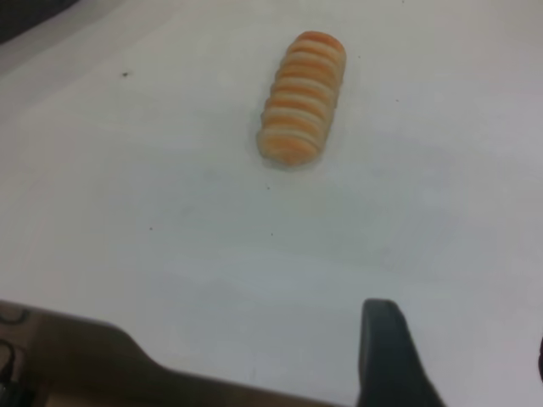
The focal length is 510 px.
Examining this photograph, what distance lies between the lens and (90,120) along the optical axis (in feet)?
1.607

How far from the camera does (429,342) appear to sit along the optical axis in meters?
0.415

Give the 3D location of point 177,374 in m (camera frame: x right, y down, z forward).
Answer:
(-0.072, 0.135, 0.421)

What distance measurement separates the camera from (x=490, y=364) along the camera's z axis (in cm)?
41.1

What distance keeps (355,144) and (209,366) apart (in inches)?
9.53

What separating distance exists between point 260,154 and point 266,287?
12.8 cm

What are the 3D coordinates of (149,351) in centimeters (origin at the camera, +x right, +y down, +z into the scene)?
(-9.1, 11.2, 40.3)

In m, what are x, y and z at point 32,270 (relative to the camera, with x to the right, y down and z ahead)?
(-0.192, 0.052, 0.426)

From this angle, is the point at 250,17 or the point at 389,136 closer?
the point at 389,136

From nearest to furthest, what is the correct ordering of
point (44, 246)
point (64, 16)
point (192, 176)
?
1. point (44, 246)
2. point (192, 176)
3. point (64, 16)

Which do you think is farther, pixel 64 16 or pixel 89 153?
pixel 64 16

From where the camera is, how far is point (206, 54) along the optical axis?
531 millimetres

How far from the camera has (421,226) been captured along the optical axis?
45.9 cm

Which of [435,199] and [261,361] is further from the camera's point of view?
[435,199]

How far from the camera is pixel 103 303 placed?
41.7 cm

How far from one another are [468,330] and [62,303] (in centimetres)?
32.7

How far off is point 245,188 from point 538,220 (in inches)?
10.38

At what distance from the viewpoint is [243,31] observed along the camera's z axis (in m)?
0.547

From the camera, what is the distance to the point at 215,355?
40.4 cm

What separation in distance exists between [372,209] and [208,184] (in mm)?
149

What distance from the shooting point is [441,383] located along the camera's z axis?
40.2 centimetres

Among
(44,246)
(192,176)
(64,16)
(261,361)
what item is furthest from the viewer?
(64,16)

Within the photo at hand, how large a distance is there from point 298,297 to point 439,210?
0.153 meters
